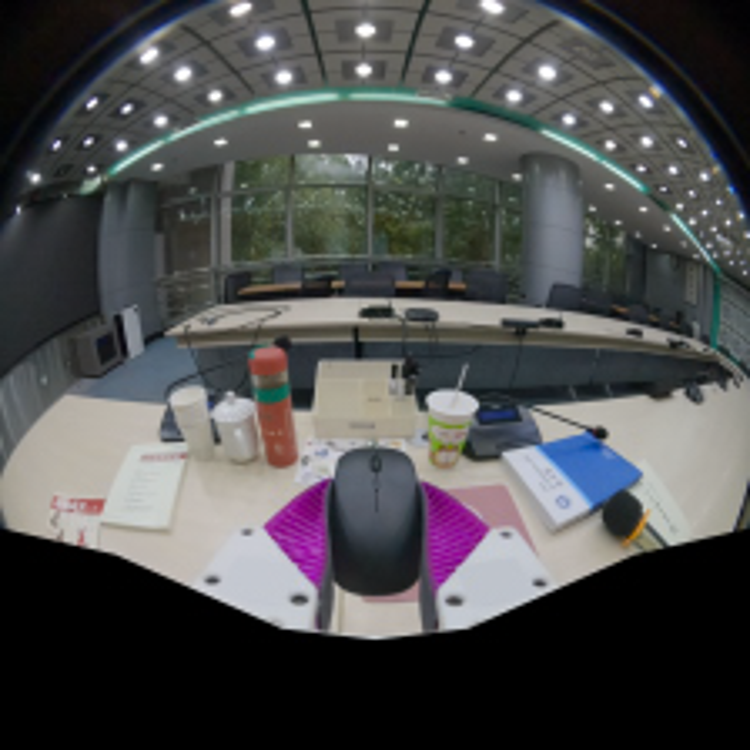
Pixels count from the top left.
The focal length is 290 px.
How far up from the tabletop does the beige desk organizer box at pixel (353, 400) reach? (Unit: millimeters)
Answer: About 112 millimetres.
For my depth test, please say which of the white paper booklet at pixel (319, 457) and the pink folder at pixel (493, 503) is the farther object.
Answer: The white paper booklet.
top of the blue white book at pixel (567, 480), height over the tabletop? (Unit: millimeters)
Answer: About 29 millimetres.
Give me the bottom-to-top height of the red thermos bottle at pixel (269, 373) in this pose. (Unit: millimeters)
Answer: About 219 millimetres.
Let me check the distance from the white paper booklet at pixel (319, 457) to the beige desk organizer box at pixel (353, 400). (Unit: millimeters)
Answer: About 150 millimetres.
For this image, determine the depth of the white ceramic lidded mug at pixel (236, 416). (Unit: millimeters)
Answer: About 481 millimetres.
